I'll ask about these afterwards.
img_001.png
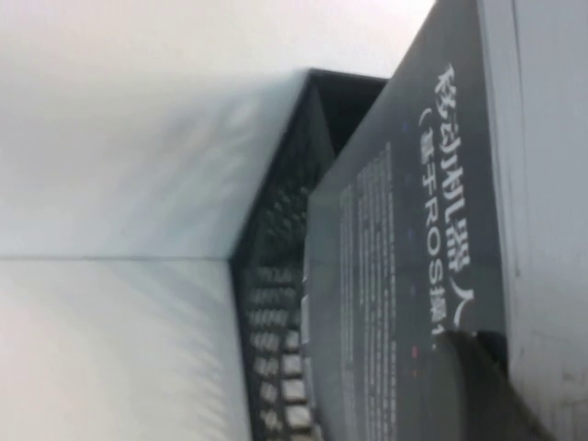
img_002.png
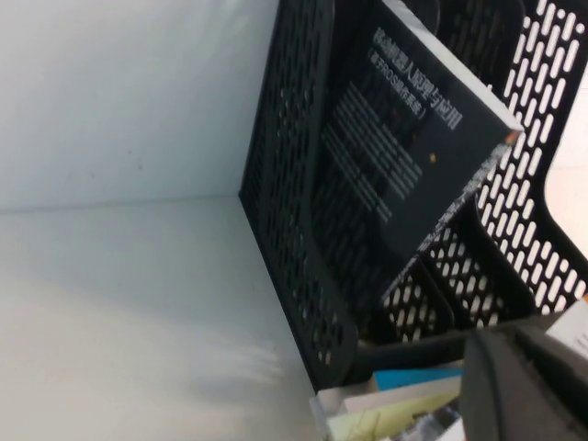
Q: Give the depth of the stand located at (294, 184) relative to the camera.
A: 493 mm
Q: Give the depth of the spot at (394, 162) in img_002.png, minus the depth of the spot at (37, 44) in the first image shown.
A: 72 mm
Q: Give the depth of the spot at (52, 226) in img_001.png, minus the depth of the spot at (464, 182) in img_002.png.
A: 142 mm
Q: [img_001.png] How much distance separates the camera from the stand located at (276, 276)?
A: 488 mm
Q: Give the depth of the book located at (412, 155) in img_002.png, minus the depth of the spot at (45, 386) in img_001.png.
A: -84 mm
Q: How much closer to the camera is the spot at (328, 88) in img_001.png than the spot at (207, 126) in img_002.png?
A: 120 mm
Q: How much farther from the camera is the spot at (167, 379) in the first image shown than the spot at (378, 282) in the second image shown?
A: 73 mm
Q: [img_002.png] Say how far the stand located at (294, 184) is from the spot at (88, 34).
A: 205 mm
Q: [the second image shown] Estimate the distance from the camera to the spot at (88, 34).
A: 439 mm
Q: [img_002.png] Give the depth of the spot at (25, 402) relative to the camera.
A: 408 mm
